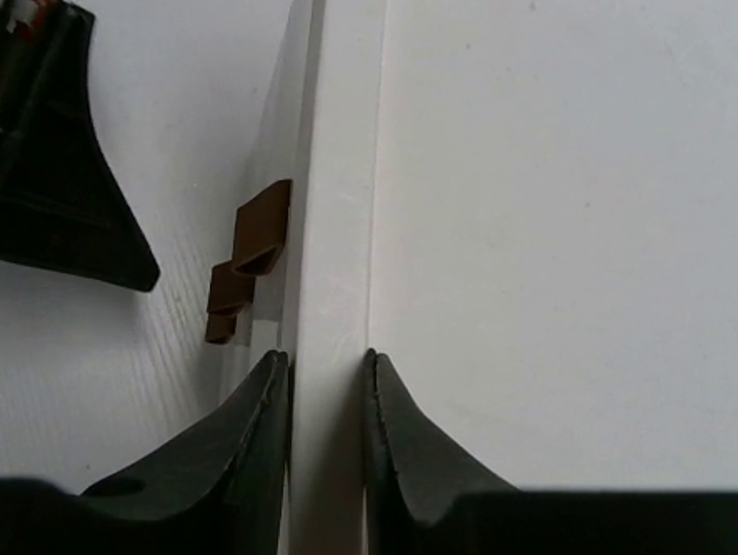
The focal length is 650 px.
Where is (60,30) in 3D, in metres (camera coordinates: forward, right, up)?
(0.241, -0.115, 0.092)

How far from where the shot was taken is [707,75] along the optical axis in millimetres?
204

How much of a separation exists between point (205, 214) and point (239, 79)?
0.094 m

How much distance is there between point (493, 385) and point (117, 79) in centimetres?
33.4

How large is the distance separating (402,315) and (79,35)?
0.595 feet

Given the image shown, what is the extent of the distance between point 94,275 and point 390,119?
185 mm

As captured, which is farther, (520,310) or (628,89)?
(628,89)

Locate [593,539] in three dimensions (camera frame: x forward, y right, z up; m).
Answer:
(0.032, 0.011, -0.013)

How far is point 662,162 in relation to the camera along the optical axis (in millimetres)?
190

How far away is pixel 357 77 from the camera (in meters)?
0.155

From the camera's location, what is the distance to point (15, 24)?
23.8 centimetres

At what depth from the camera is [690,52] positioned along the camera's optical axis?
20.4 cm

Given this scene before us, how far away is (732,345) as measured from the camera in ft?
0.606

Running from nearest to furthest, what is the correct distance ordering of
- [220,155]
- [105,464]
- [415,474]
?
[415,474] < [105,464] < [220,155]

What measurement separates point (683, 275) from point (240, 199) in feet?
0.907

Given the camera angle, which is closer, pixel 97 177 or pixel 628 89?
pixel 628 89

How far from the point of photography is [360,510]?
0.129 m

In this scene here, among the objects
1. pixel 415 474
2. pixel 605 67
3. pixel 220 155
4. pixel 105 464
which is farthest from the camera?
pixel 220 155

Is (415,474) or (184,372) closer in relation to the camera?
(415,474)

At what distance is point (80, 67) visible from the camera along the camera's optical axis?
25.3 centimetres

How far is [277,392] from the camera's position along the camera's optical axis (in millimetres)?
120

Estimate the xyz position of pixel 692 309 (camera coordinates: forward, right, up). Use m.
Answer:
(0.182, 0.090, -0.009)

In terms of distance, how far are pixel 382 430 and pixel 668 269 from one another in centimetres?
12.0
